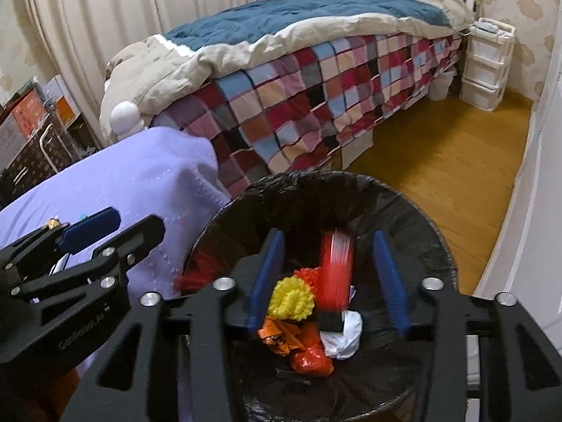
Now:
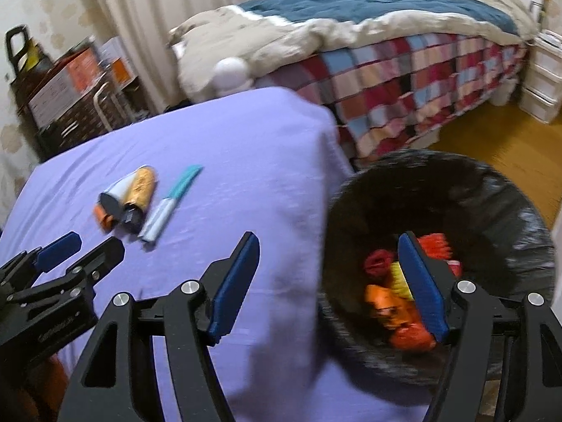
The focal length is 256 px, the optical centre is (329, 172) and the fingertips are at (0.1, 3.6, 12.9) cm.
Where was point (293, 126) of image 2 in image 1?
[156, 168]
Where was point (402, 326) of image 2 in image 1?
[294, 352]
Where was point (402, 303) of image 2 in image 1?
[287, 329]
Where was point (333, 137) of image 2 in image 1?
[200, 171]
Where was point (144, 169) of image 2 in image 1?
[53, 220]
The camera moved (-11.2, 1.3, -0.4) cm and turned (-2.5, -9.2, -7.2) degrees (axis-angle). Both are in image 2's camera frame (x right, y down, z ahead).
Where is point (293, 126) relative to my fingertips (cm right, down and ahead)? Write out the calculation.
Match in image 1: (156, 168)
Lens distortion: too large to triangulate
Estimated depth ≈ 27.2 cm
Right of the camera = (x - centre x) · depth / focal length = (293 - 329) · 27.2 / 256 = -3.8 cm
Down from the camera = (y - centre y) · depth / focal length = (126 - 172) · 27.2 / 256 = -4.9 cm
From the fingertips = (right, down, depth) - fingertips = (-3.8, -4.9, 27.2) - (0.1, 3.6, 12.9) = (-3.9, -8.5, 14.3) cm
Between the fingers? no
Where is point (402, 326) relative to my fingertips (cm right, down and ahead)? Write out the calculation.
Match in image 1: (294, 352)
Lens distortion: too large to triangulate
Estimated depth ≈ 25.9 cm
Right of the camera ≈ 8.8 cm
Down from the camera ≈ 18.6 cm
From the fingertips = (right, down, depth) - fingertips = (8.8, 18.6, 25.9) - (0.1, 3.6, 12.9) = (8.7, 15.0, 13.0) cm
Between the fingers? no
